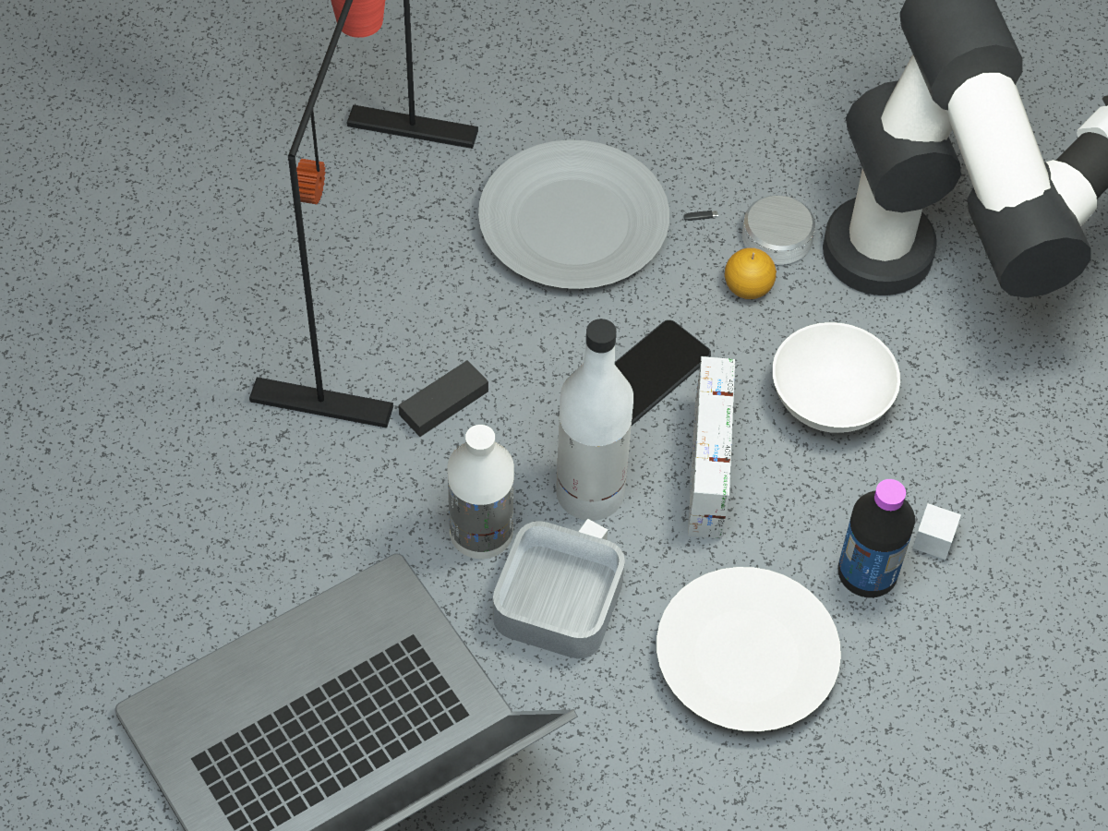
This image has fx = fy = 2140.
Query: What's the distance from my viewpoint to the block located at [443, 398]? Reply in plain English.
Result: The camera depth at the block located at [443, 398] is 2.40 m.
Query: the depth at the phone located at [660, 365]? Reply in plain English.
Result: The phone located at [660, 365] has a depth from the camera of 2.45 m.
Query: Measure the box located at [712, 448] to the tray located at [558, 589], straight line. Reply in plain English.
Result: The distance from the box located at [712, 448] to the tray located at [558, 589] is 0.22 m.
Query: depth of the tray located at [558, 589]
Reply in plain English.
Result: From the lens, the tray located at [558, 589] is about 2.29 m away.
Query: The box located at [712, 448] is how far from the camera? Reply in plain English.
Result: The distance from the camera to the box located at [712, 448] is 2.29 m.
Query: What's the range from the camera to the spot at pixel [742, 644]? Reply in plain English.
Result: The spot at pixel [742, 644] is at a depth of 2.26 m.
